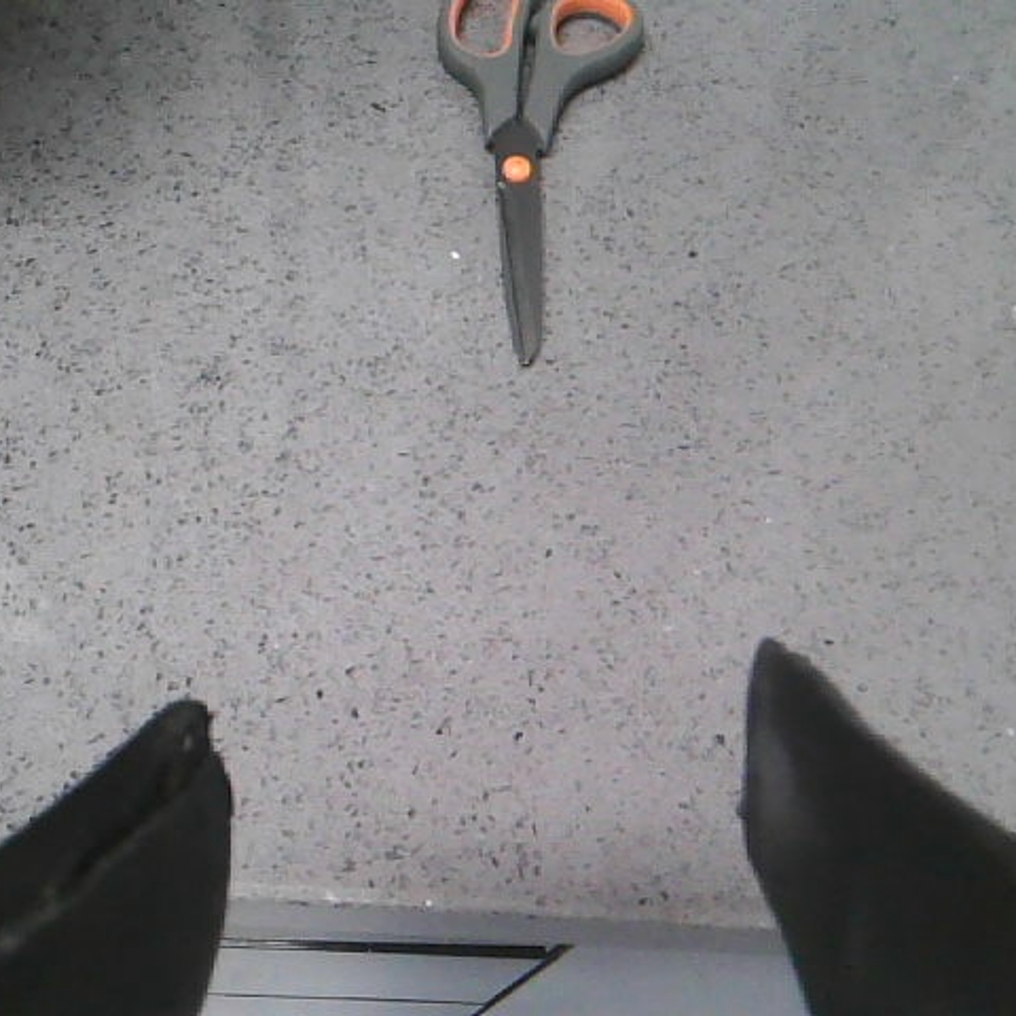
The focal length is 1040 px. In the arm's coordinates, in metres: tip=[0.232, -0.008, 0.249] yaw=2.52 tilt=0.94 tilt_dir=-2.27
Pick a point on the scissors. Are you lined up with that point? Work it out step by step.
Scissors: pixel (523, 83)
Spot straight below the gripper: (436, 974)
Error right in the image ~ 0.030 m
Error up in the image ~ 0.303 m
Image right, in the arm's axes = (cos(yaw), sin(yaw)) = (cos(2.52), sin(2.52)) = (-0.813, 0.582)
Image up, in the arm's axes = (-sin(yaw), cos(yaw)) = (-0.582, -0.813)
Move = error right * image right + error up * image up = 0.030 * (-0.813, 0.582) + 0.303 * (-0.582, -0.813) = (-0.201, -0.229) m
Goal = tip + move = (0.232, -0.008) + (-0.201, -0.229) = (0.031, -0.237) m
Distance to move = sqrt((-0.201)**2 + (-0.229)**2) = 0.305 m
Lined up (within 0.02 m)? 0.305 >= 0.02, so no
